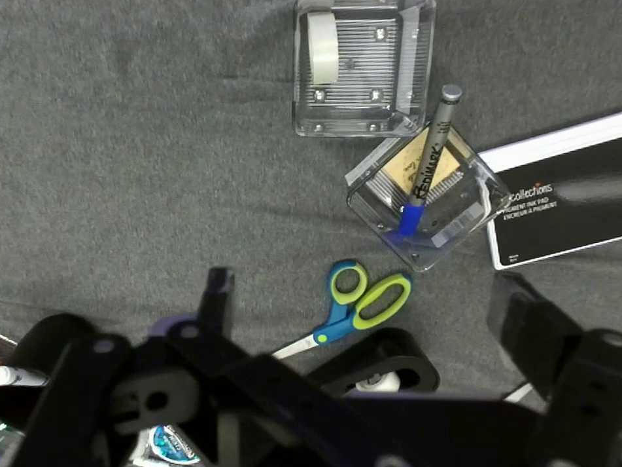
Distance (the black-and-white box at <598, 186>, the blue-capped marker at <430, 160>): 197 mm
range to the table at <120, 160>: 462 mm
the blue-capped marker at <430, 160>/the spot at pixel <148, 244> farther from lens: the spot at pixel <148, 244>
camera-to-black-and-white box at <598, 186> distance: 488 mm
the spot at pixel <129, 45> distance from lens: 422 mm
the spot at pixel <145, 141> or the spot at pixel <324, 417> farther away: the spot at pixel <145, 141>
